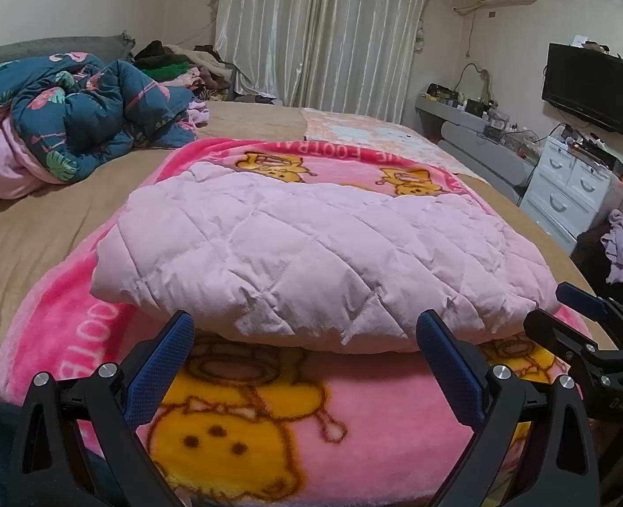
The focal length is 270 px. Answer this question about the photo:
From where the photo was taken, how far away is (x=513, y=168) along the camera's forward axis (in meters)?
1.375

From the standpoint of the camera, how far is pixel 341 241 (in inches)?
9.99

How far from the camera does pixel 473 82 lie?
2.081 metres

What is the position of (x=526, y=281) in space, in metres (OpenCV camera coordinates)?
(0.279, 0.041, 0.272)

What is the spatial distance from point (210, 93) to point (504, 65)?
2.723 metres

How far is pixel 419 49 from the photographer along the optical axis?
86.24 inches

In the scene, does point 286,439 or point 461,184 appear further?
point 461,184

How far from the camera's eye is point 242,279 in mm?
214

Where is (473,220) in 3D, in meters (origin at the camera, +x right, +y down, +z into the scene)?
(0.260, -0.049, 0.380)

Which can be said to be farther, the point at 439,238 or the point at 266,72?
the point at 266,72

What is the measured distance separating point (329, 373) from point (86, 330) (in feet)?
0.901

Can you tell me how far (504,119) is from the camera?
5.522ft

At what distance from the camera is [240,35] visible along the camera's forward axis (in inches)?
79.57

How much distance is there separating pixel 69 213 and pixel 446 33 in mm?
3535

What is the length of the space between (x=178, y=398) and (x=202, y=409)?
0.025 metres

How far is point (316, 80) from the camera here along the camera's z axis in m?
2.379

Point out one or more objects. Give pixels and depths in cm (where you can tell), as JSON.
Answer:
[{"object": "crumpled blue floral duvet", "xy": [68, 120]}, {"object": "TV", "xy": [587, 85]}, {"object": "tan bed", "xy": [16, 240]}, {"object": "light pink quilted garment", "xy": [317, 258], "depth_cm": 23.5}, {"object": "bright pink cartoon blanket", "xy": [259, 426], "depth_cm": 20.5}]

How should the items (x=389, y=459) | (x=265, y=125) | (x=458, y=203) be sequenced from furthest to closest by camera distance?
1. (x=265, y=125)
2. (x=458, y=203)
3. (x=389, y=459)
